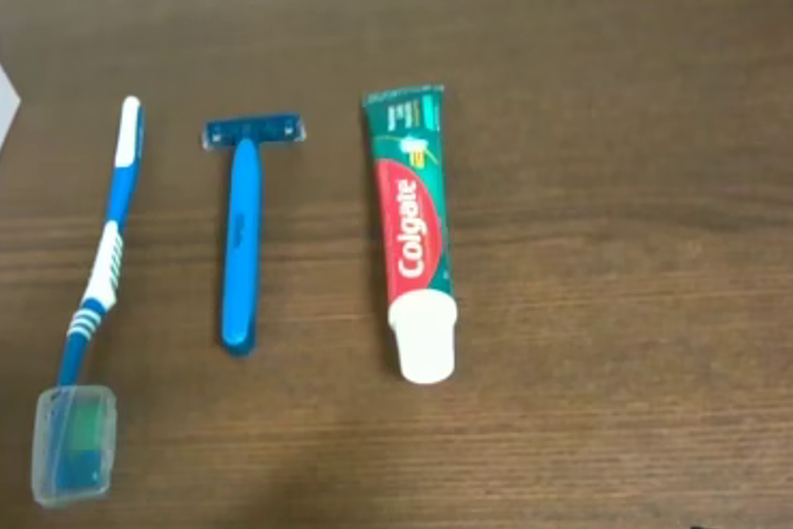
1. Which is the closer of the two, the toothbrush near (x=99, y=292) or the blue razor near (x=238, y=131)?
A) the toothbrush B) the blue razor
A)
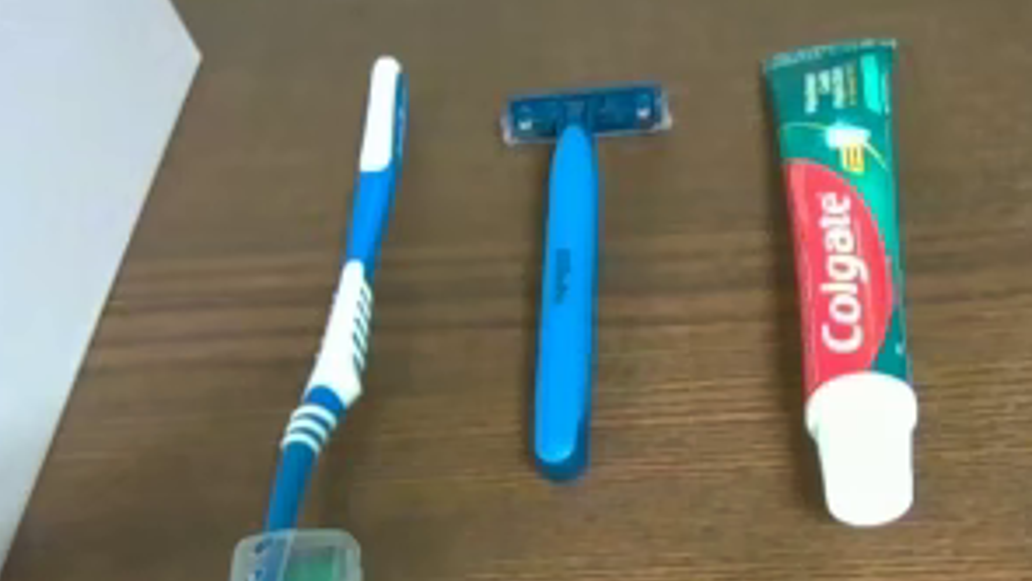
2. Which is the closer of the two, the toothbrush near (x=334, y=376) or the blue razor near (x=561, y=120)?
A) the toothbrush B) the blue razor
A)
